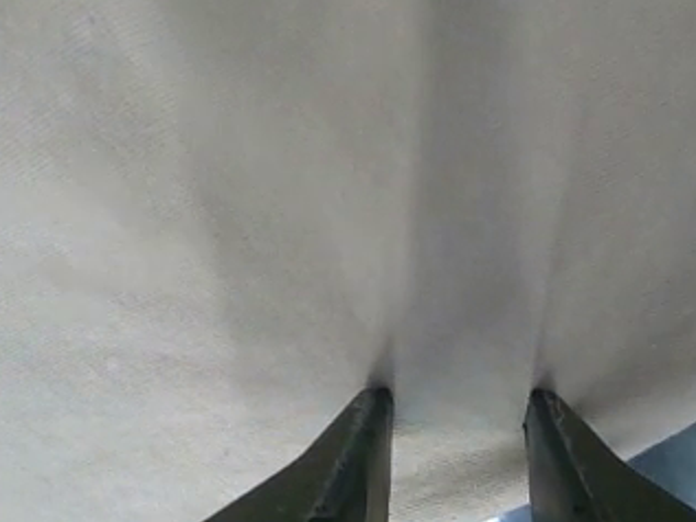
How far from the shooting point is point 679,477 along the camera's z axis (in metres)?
0.151

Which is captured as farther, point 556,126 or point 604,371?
point 604,371

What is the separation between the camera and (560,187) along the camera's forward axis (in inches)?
4.83

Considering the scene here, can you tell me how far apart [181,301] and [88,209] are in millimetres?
21

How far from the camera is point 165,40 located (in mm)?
118

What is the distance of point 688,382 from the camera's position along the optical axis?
0.136m

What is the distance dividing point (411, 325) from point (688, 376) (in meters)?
0.047

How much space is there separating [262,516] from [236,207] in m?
0.055

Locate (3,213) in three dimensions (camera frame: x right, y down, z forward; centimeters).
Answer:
(-5.2, -0.7, 13.9)

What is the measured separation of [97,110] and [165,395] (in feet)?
0.191

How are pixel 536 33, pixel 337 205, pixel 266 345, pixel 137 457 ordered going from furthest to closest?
pixel 137 457 → pixel 266 345 → pixel 337 205 → pixel 536 33

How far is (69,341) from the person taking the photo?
15.5 centimetres

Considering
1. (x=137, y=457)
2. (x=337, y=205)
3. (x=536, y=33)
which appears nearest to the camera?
(x=536, y=33)

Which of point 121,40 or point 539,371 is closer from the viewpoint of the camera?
point 121,40

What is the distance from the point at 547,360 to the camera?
0.142 m

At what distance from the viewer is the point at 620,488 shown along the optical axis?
95 mm

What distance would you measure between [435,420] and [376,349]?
19 millimetres

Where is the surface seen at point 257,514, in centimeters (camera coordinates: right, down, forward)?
(-0.9, 2.7, 9.3)

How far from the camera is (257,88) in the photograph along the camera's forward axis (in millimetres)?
121

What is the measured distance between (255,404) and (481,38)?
8.2cm

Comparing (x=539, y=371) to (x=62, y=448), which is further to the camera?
(x=62, y=448)

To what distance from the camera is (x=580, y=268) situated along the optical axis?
131 millimetres

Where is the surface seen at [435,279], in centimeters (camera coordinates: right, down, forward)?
(1.4, 0.3, 13.6)
